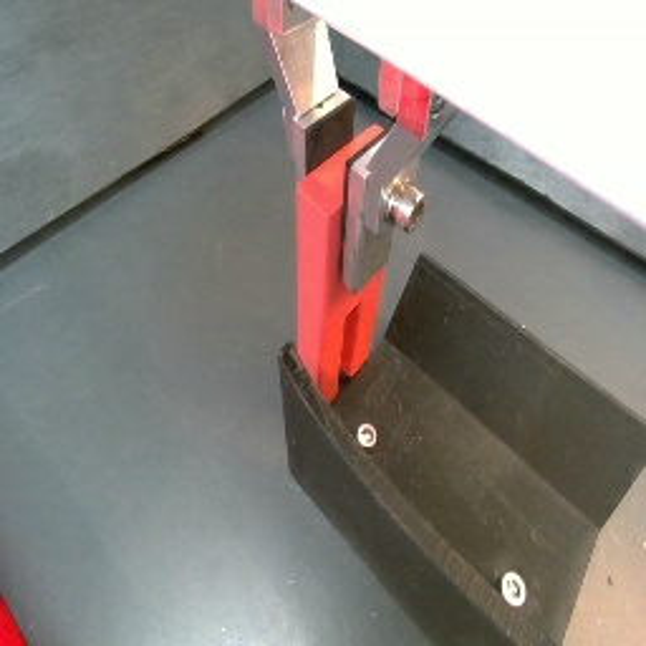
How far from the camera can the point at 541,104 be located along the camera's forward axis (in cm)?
6.4

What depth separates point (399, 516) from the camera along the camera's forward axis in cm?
12.7

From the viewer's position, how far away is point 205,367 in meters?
0.221

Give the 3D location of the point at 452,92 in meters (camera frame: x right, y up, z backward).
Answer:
(0.026, 0.033, -0.073)

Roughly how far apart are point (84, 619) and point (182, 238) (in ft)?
0.568

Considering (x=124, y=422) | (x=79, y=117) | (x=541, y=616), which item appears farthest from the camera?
(x=79, y=117)

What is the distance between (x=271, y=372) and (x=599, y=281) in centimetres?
21.3

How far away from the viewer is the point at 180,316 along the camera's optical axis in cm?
23.7

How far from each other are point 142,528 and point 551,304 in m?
0.247

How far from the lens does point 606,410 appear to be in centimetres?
16.9

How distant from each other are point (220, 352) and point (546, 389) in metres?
0.167

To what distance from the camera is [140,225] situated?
10.82 inches

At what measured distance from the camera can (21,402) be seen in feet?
0.690

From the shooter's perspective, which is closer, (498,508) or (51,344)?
(498,508)

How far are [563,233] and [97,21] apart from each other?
34.6 cm

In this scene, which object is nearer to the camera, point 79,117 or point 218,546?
point 218,546

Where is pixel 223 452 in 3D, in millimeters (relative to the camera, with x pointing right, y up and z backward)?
(-46, -48, -197)

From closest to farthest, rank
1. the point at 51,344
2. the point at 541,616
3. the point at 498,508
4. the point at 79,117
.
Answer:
the point at 541,616
the point at 498,508
the point at 51,344
the point at 79,117

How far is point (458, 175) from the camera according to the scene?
0.302 m

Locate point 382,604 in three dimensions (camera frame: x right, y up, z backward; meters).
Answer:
(0.028, -0.088, -0.166)

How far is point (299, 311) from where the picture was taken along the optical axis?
0.166 m

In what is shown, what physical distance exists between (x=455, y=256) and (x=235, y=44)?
230 millimetres

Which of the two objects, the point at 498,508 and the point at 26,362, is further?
the point at 26,362
